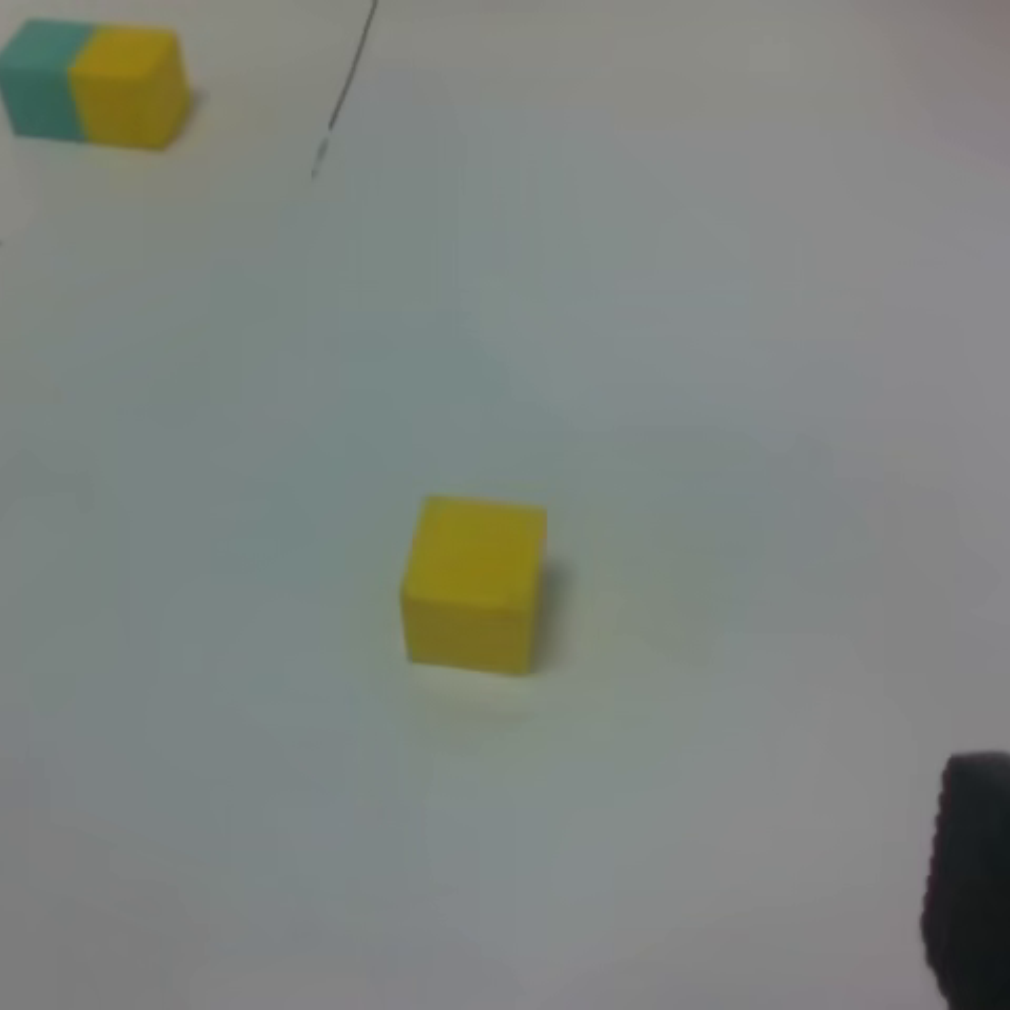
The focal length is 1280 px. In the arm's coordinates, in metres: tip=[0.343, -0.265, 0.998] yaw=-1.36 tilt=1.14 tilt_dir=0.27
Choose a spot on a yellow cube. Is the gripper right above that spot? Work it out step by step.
Yellow cube: pixel (472, 583)
Spot straight below the gripper: below the image
Error right in the image ≈ 0.019 m
Error up in the image ≈ 0.184 m
Image right, in the arm's axes = (cos(yaw), sin(yaw)) = (cos(-1.36), sin(-1.36)) = (0.209, -0.978)
Image up, in the arm's axes = (-sin(yaw), cos(yaw)) = (0.978, 0.209)
Move = error right × image right + error up × image up = 0.019 × (0.209, -0.978) + 0.184 × (0.978, 0.209) = (0.184, 0.020) m
Target = tip + move = (0.343, -0.265) + (0.184, 0.020) = (0.527, -0.245) m
Distance to move = √(0.184² + 0.020²) = 0.185 m
Lined up (within 0.02 m)? 0.185 ≥ 0.02, so no
